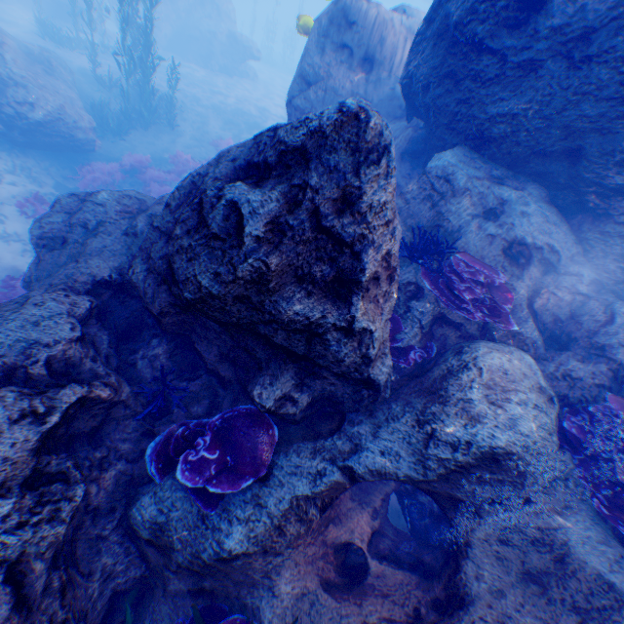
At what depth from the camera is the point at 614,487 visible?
3918mm

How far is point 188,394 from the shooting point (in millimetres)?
4383

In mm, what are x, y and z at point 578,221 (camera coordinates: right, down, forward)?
(4674, -1581, 5469)

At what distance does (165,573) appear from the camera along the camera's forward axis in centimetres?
326

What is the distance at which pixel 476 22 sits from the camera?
202 inches

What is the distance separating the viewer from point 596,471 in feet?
13.4

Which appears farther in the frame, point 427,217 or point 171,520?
point 427,217

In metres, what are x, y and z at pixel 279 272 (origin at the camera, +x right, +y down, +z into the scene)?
(-0.30, -0.36, 2.88)

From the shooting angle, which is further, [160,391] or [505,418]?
[160,391]

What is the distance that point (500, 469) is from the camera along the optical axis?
11.2ft

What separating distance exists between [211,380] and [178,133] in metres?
18.1

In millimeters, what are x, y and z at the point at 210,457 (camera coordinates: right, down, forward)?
(-1066, 1525, 3264)

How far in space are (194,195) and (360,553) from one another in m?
4.98

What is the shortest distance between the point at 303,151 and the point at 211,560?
395 cm

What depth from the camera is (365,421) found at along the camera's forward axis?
3855 mm

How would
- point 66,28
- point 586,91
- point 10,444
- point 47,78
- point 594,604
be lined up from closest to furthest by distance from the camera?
point 10,444, point 594,604, point 586,91, point 47,78, point 66,28

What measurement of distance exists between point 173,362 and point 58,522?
2.28 m

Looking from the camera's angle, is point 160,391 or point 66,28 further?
point 66,28

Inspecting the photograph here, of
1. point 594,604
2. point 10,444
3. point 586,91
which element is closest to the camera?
point 10,444

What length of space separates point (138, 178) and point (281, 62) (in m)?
44.2

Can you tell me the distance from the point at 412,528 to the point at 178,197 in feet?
20.1

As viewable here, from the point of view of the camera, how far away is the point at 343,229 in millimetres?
2906

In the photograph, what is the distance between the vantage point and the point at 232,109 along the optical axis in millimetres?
20797
